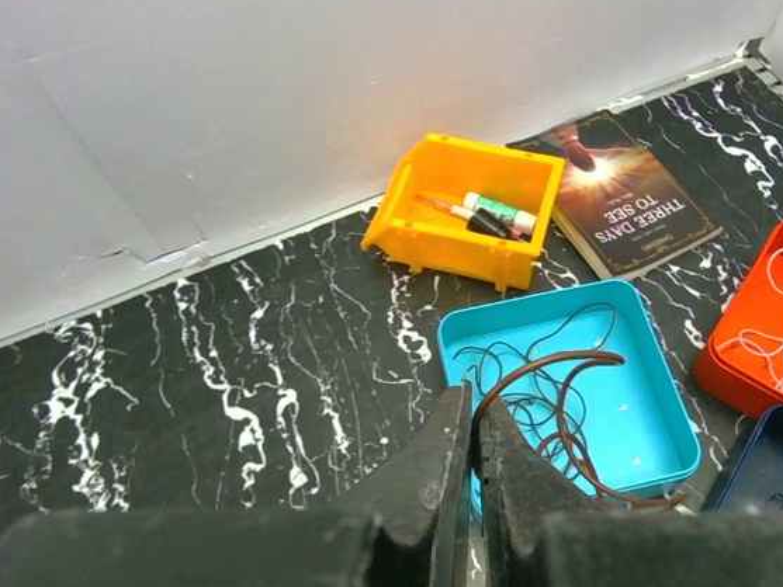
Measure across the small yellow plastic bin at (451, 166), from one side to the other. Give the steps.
Physical size ≈ 13.3 cm
Edge pixels: (447, 272), (476, 142)
Size in the image = sqrt((476 - 447)^2 + (272 - 142)^2) = 133 px
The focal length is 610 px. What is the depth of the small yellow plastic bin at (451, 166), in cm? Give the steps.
Depth = focal length * physical size / size in the image = 610 * 13.3 / 133 = 61.0 cm
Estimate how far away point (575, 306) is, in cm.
57.7
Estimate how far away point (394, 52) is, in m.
0.565
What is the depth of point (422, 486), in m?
0.085
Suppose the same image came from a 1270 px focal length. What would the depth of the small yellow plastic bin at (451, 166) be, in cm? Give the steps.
Depth = focal length * physical size / size in the image = 1270 * 13.3 / 133 = 127.0 cm
